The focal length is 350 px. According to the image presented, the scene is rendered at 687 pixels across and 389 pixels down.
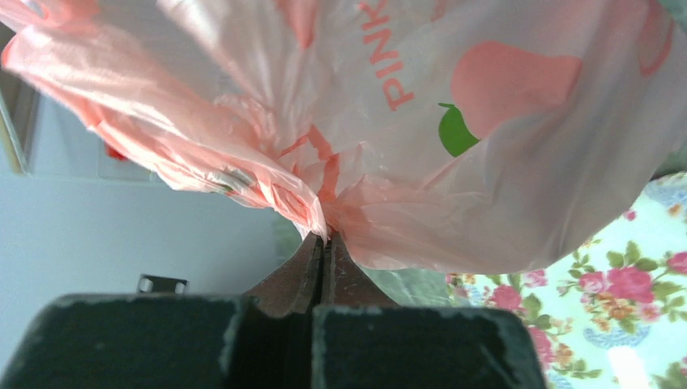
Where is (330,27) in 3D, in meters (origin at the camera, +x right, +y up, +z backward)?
(-0.005, 0.073, -0.150)

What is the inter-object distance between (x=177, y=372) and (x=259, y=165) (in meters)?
0.108

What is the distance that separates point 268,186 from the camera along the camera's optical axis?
0.134 metres

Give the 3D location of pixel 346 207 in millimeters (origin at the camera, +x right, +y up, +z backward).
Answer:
(1, -4, -136)

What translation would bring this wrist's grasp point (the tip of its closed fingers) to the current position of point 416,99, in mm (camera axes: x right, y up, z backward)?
(39, 62, -10)

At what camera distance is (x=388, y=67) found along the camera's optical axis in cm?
15.5

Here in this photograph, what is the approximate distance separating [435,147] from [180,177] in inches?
4.32

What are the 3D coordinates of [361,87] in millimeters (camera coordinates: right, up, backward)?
(8, 47, -151)

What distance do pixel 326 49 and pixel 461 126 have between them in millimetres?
71

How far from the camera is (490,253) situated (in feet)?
0.506

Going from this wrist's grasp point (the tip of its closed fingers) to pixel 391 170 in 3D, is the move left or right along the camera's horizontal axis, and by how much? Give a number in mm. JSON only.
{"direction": "right", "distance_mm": 27}

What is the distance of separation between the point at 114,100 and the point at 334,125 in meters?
0.080

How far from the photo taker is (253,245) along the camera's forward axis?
733mm

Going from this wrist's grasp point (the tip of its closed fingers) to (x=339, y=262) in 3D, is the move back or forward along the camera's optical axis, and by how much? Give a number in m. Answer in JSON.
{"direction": "back", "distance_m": 0.045}

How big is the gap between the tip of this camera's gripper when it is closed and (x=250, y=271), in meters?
0.599

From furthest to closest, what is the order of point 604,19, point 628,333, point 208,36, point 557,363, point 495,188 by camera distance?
point 557,363
point 628,333
point 604,19
point 495,188
point 208,36

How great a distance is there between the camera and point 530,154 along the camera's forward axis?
174mm

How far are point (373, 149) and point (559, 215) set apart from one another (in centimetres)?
10.4

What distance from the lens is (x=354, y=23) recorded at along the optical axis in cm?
15.3

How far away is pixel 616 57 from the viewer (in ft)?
0.607

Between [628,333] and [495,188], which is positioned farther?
[628,333]

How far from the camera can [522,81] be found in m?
0.175

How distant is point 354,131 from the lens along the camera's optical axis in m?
0.147

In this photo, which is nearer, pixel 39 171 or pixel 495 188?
pixel 495 188

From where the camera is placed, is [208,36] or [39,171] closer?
[208,36]

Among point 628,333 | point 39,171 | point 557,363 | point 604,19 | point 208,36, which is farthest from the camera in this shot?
point 39,171

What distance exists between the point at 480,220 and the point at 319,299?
0.100 m
